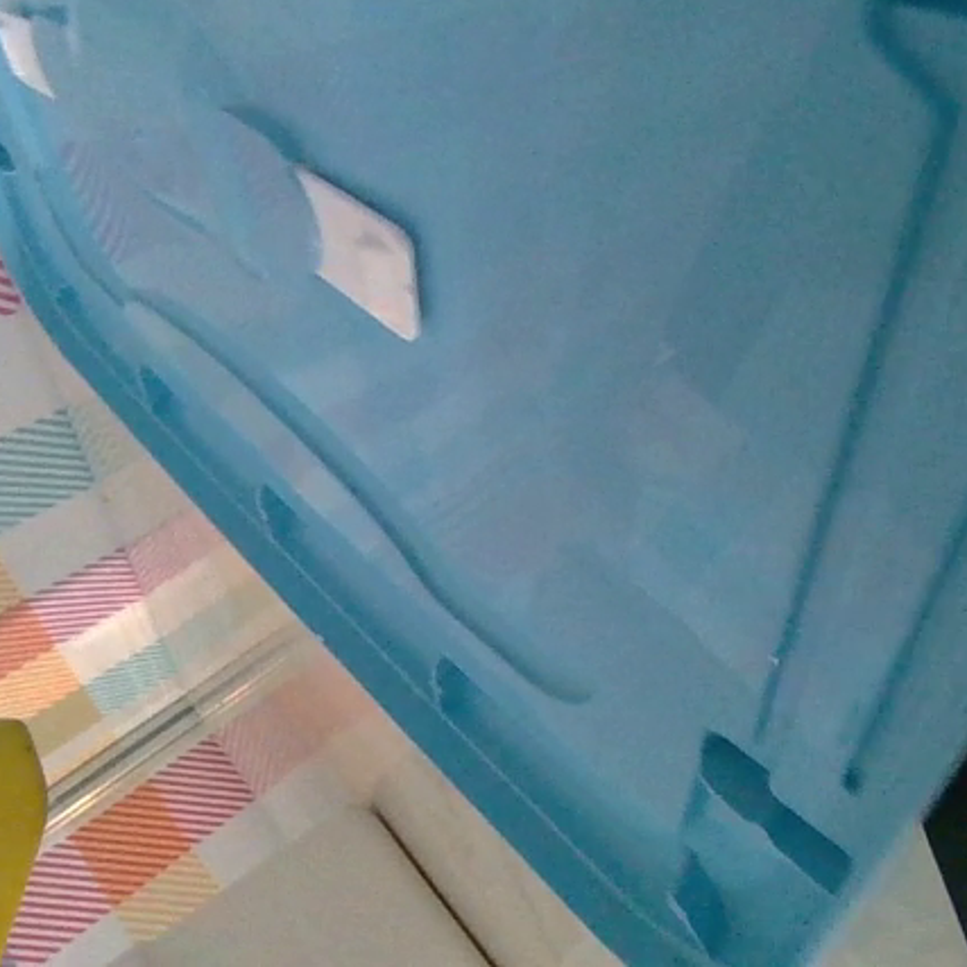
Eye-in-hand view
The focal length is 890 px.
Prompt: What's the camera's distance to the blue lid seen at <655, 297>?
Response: About 9.2 centimeters from the camera.

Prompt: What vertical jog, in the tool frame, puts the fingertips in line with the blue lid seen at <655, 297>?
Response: Go 4.4 centimeters up.

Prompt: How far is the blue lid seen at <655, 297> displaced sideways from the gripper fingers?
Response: Roughly 1.8 centimeters to the right for the blue lid seen at <655, 297>.

